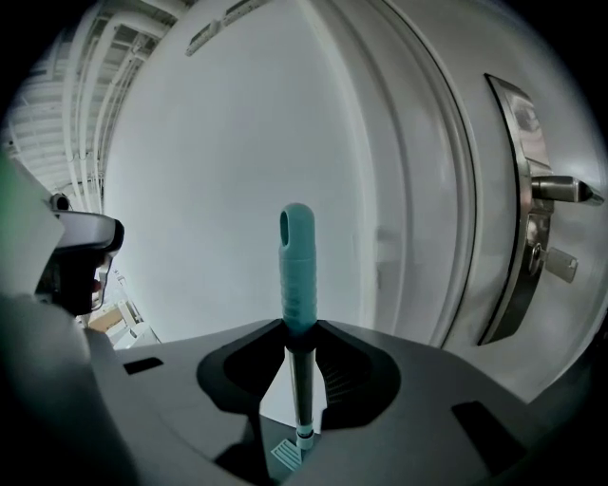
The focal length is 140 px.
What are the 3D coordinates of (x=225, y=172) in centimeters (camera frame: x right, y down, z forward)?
(-9.9, -9.0, 15.8)

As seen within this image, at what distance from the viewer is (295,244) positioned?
3.28 inches

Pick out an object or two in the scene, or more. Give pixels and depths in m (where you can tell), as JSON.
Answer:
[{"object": "metal lever handle", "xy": [556, 191]}, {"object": "teal grip", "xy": [296, 267], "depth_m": 0.085}]

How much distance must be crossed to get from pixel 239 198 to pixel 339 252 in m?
0.129

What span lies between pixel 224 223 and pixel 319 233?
5.02 inches

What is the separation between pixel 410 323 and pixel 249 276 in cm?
19.5

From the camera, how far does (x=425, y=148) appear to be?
0.246 ft

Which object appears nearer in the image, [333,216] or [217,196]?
[333,216]

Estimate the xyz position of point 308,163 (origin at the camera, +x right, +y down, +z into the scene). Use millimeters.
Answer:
(4, -76, 127)

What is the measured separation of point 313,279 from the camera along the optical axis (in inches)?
3.47

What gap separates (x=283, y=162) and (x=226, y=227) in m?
0.111

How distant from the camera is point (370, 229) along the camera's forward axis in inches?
4.39

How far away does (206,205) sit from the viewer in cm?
18.1

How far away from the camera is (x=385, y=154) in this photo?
0.083 m

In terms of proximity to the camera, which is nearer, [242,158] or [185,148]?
[242,158]

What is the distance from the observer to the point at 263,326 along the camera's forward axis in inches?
3.36

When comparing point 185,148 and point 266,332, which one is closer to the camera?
point 266,332

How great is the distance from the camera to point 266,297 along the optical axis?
0.590ft
